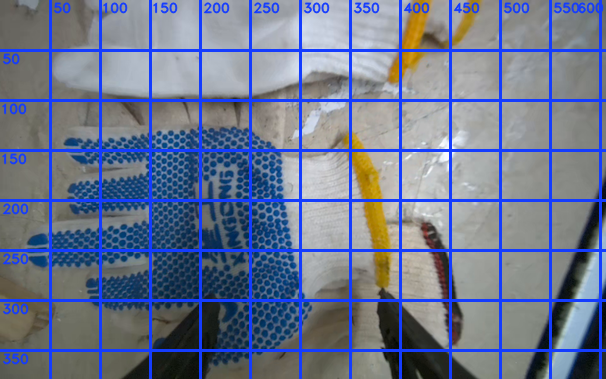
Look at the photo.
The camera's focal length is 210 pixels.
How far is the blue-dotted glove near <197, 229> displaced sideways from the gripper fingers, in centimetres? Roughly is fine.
6 cm to the left
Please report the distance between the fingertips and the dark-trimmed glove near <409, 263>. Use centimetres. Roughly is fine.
6 cm
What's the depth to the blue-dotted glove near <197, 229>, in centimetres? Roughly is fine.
12 cm
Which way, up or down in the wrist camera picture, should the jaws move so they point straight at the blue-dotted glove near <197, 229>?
Up
